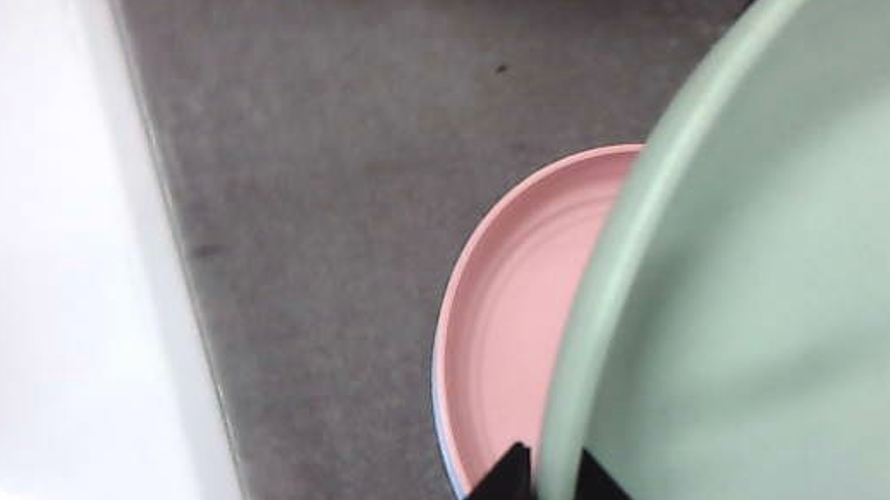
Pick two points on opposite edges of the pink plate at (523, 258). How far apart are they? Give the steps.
Real size ~ 13.2 cm
Edges: (452, 483), (563, 158)
Size in the image = sqrt((563 - 452)**2 + (483 - 158)**2) = 343 px
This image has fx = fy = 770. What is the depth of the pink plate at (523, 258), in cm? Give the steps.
Distance = focal length * real size / size in the image = 770 * 13.2 / 343 = 29.6 cm
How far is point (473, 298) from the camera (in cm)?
29.8
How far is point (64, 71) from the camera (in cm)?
30.3
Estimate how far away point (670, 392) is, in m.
0.128
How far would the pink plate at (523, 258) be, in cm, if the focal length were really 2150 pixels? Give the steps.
Distance = focal length * real size / size in the image = 2150 * 13.2 / 343 = 82.7 cm
